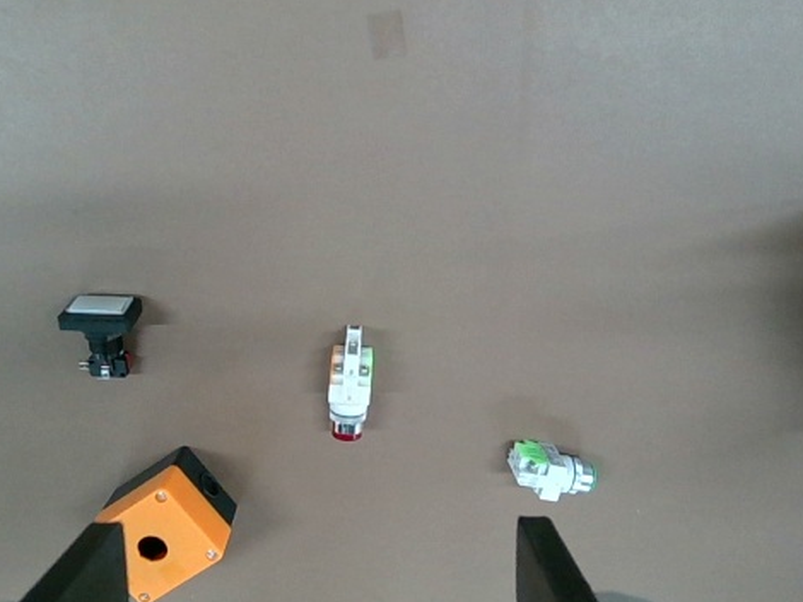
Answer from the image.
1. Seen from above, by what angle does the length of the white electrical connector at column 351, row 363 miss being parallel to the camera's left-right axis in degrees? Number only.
89
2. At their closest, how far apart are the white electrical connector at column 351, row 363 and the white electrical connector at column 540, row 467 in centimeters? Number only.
11.9
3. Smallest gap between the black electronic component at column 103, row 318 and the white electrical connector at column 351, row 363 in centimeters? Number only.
14.0
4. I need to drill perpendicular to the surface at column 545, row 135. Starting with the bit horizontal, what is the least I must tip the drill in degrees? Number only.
90
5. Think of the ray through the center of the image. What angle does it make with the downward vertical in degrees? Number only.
17
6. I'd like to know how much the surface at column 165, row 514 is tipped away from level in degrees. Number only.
3
